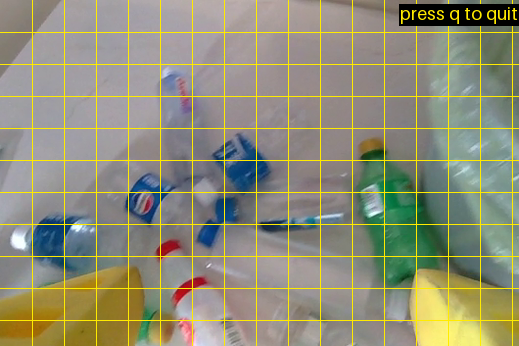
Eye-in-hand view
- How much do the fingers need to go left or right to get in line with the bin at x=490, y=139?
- 100mm right, more or less.
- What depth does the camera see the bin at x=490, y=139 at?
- That's 179mm.
